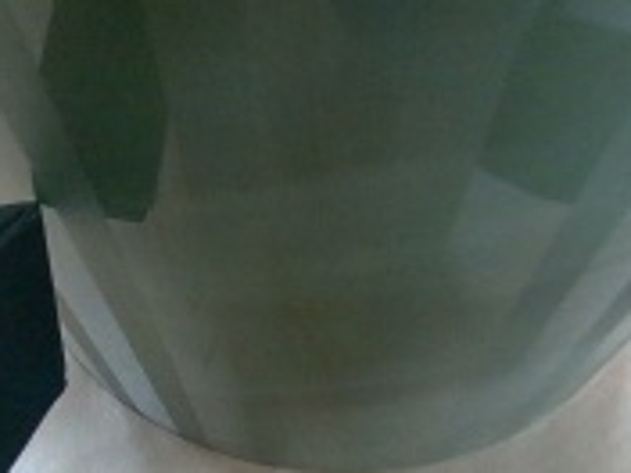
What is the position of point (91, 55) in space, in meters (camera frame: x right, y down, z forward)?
(-0.020, -0.017, 0.073)

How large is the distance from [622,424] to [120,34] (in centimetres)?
14.3

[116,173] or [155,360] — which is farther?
[155,360]

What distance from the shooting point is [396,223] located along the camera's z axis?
8.6cm

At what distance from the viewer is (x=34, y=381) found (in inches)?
3.48

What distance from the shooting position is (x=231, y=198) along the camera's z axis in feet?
0.28

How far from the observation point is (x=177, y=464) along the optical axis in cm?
16.3

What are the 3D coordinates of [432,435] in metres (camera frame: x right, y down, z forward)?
(0.022, 0.038, 0.147)

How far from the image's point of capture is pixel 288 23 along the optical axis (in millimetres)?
64

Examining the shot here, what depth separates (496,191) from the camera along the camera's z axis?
8.1 centimetres

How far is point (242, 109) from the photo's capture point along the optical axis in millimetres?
74

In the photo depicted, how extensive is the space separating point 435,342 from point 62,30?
65mm

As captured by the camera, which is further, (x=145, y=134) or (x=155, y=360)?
(x=155, y=360)

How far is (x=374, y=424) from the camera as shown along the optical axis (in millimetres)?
138

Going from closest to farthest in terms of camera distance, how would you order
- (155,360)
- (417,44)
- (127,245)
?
1. (417,44)
2. (127,245)
3. (155,360)

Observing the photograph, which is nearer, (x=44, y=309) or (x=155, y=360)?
(x=44, y=309)

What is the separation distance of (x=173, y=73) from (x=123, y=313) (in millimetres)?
45

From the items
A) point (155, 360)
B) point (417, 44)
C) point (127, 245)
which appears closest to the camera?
point (417, 44)

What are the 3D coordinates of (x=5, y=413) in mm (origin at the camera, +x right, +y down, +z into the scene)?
(-32, 19, 83)

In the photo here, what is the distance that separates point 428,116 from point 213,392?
70 millimetres

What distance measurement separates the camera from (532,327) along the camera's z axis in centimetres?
11.2

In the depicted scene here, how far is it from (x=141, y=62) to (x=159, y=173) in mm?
13

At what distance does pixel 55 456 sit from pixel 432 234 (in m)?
0.11
